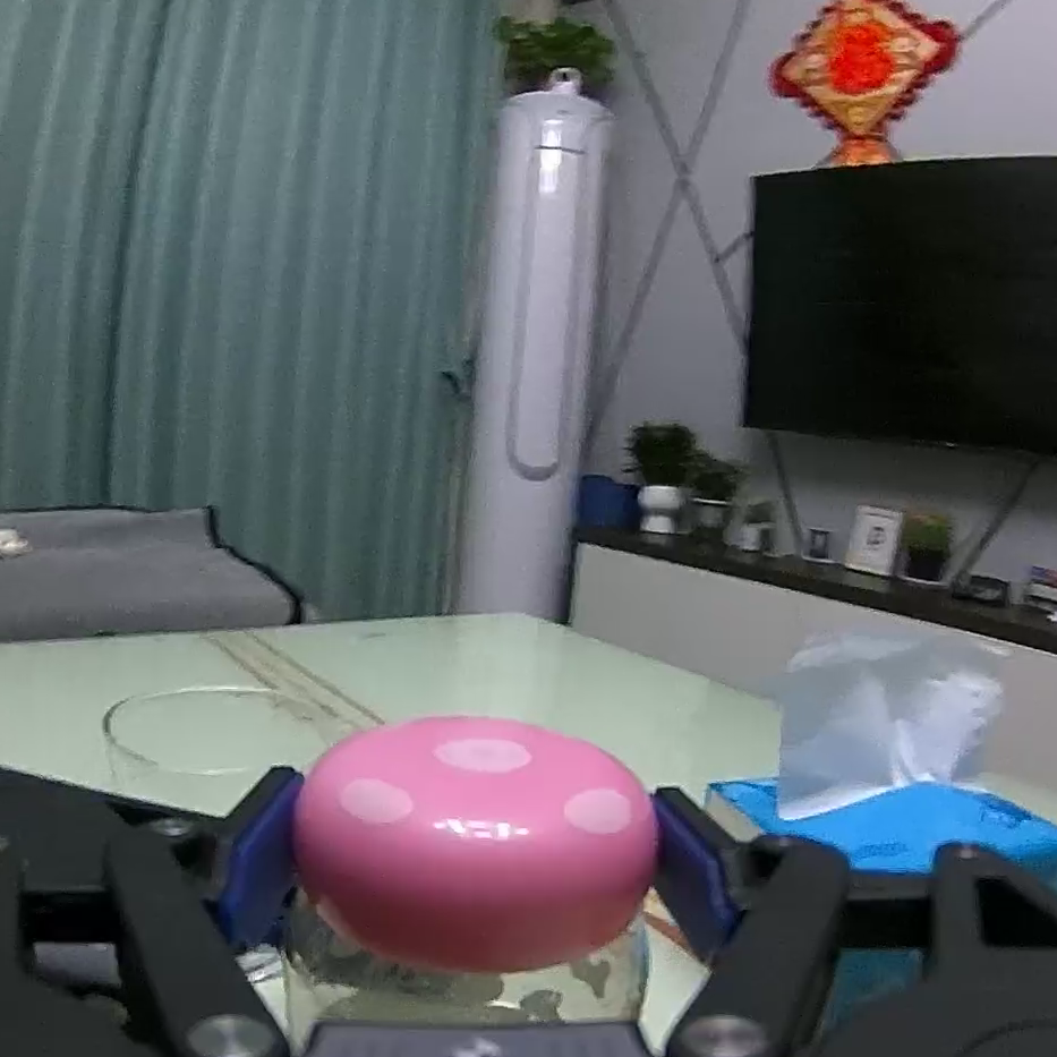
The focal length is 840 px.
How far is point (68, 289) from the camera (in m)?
1.90
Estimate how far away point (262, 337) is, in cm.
223.0
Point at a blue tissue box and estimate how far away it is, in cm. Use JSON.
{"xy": [896, 828], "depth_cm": 27.0}
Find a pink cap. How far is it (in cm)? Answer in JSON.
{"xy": [455, 844], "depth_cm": 10.7}
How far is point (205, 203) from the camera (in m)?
2.05
